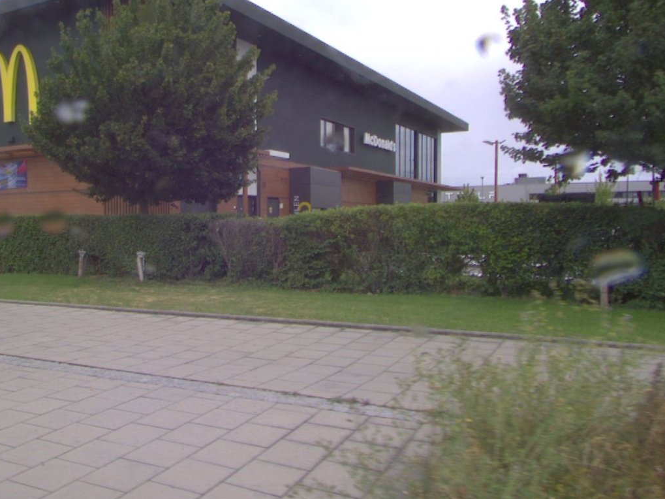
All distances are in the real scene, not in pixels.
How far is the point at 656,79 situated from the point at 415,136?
138ft

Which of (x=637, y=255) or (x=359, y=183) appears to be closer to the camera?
(x=637, y=255)

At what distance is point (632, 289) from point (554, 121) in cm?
269

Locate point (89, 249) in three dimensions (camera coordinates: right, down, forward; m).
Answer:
(-5.59, 0.00, 14.12)

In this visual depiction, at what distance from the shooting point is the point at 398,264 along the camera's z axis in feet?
37.2

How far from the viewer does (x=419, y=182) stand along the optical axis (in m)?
44.3

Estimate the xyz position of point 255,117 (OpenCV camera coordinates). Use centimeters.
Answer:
(-173, -283, 1425)

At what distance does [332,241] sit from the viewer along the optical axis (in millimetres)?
11709

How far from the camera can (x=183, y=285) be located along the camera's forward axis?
1215cm

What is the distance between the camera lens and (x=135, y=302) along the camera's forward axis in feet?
31.6

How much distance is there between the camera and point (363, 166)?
39.5 meters

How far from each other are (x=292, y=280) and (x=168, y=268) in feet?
9.46

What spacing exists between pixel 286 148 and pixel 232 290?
19.6 meters

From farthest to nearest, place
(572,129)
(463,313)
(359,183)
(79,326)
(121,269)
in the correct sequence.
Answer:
(359,183) > (121,269) > (572,129) > (463,313) > (79,326)

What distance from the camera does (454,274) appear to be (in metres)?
11.3

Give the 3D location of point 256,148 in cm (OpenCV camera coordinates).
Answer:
(-179, -224, 1476)

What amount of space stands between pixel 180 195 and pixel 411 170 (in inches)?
1402

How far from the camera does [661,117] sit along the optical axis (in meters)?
7.71

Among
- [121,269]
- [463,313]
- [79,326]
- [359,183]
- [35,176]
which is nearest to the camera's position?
[79,326]

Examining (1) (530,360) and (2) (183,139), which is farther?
(2) (183,139)

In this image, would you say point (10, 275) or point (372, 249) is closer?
point (372, 249)

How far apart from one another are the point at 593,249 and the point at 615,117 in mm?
2392

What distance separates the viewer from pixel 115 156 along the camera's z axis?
1217 centimetres
